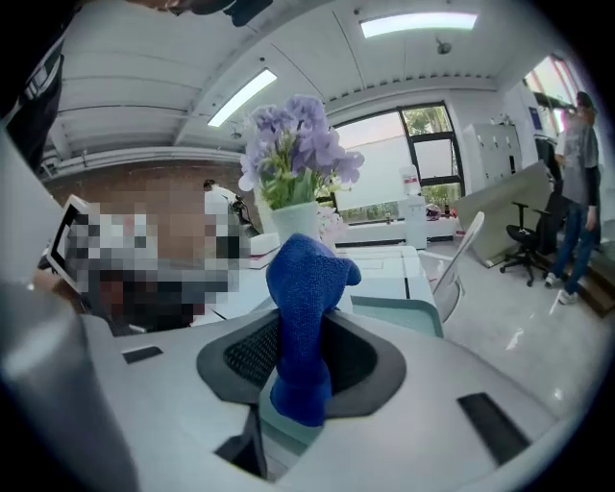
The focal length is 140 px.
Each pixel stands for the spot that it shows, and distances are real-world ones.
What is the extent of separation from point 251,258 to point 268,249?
8.6cm

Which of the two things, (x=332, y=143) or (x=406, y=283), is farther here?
(x=406, y=283)

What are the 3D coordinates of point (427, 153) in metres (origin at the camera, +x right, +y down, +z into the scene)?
(2.225, -1.638, 1.945)

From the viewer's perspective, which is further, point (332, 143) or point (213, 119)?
point (213, 119)

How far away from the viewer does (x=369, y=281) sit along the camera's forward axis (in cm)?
34.0

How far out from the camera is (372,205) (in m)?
2.775

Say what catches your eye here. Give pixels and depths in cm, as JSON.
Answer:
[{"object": "blue terry cloth", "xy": [303, 298], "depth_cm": 8.6}]

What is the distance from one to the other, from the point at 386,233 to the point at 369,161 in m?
1.439

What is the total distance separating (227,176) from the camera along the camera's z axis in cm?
303.8

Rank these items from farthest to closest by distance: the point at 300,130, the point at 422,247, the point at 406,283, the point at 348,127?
1. the point at 348,127
2. the point at 422,247
3. the point at 406,283
4. the point at 300,130

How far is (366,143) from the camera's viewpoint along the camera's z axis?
2.426 m

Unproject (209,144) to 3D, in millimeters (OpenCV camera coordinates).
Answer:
(-2106, -2164, 2503)

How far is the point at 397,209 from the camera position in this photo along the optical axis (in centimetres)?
258.2

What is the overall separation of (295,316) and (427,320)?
238 mm

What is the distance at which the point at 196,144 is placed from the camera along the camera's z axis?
227.2 cm

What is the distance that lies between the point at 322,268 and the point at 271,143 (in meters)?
0.119

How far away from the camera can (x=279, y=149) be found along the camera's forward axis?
121 millimetres

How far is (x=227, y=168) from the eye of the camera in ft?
9.918
